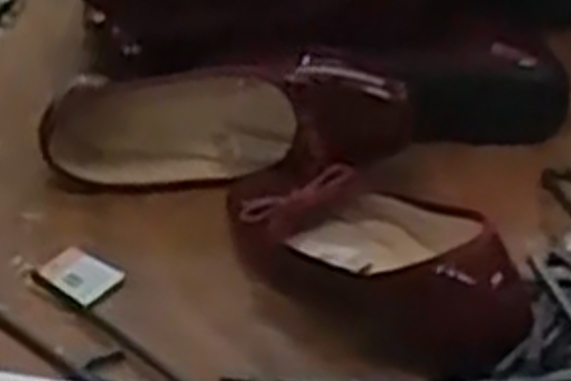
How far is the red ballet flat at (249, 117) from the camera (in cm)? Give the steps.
Edge pixels: (40, 145), (413, 107)
Real size ≈ 23.1 cm
Size in pixels = √((413 − 40)² + (145 − 107)²) = 375 px
Focal length ≈ 1300 px
Distance from the camera = focal length × real size / size in pixels = 1300 × 23.1 / 375 = 80.1 cm
